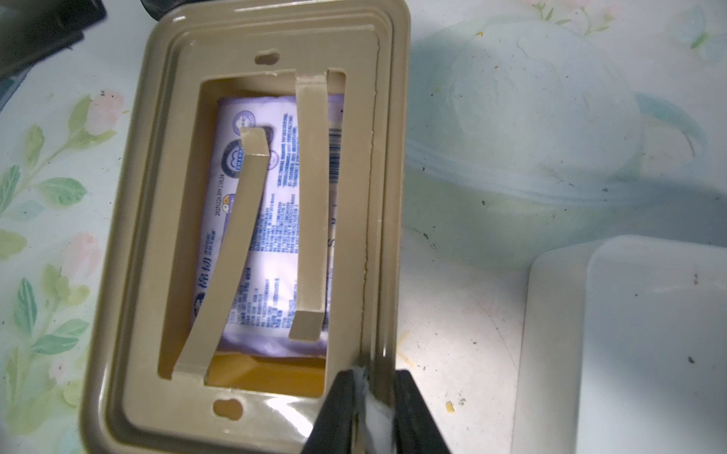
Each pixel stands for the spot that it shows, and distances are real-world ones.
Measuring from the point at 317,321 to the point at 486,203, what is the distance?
15.0 cm

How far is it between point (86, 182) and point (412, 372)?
328mm

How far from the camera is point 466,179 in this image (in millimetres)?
197

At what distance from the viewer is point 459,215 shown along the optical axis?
19.4 cm

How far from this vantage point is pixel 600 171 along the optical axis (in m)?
0.186

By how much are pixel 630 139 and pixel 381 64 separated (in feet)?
0.656

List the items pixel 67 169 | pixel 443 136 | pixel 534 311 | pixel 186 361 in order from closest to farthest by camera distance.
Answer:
pixel 186 361, pixel 534 311, pixel 443 136, pixel 67 169

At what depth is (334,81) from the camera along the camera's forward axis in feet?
0.404

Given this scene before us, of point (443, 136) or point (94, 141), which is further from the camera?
point (94, 141)

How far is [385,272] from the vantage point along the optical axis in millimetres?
104

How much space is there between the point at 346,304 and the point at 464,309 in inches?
4.53

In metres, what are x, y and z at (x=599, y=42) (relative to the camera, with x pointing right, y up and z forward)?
(0.182, 0.141, 0.200)

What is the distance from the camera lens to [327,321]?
109 millimetres

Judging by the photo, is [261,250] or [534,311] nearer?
[261,250]

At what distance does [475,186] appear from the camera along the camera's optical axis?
0.641 ft

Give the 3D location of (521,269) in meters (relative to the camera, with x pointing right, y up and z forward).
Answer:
(0.110, -0.023, 0.183)

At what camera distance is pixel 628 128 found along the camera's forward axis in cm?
18.9

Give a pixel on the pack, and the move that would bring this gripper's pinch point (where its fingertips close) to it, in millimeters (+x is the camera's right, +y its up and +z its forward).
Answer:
(272, 219), offset (-47, 57, 29)

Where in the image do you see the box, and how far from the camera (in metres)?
[130, 235], 0.118 metres
